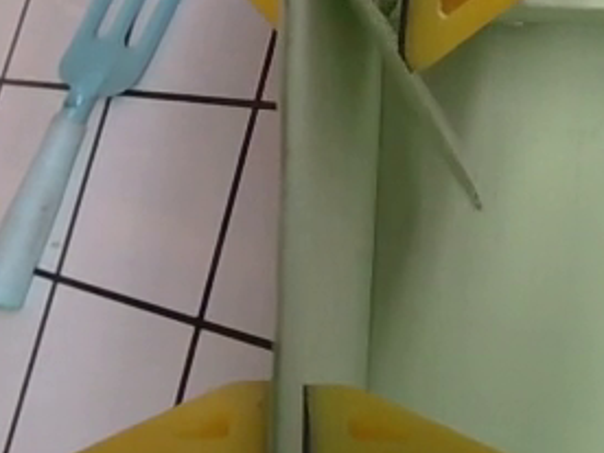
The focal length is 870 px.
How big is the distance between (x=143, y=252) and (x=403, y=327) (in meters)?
0.208

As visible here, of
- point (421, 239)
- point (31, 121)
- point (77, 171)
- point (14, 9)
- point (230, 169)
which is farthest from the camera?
point (14, 9)

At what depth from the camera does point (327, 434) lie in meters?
0.081

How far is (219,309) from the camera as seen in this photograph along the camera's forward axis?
14.84 inches

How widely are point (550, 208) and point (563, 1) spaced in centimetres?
5.6

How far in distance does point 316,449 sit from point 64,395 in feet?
1.198

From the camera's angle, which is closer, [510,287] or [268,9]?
[268,9]

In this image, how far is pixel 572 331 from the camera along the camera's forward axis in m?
0.229

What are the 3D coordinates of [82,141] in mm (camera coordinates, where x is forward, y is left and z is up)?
(447, 114, 45)

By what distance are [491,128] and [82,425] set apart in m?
0.265

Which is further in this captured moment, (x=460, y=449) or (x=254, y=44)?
(x=254, y=44)

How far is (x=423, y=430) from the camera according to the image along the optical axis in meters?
0.083

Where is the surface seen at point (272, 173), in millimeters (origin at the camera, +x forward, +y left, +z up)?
(376, 13, 23)

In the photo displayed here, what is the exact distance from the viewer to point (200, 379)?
0.375m

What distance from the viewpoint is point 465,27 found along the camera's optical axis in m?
0.114

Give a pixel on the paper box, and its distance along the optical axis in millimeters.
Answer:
[578,241], 226 millimeters

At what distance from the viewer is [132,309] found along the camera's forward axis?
40.7 centimetres

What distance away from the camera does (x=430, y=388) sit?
0.759ft
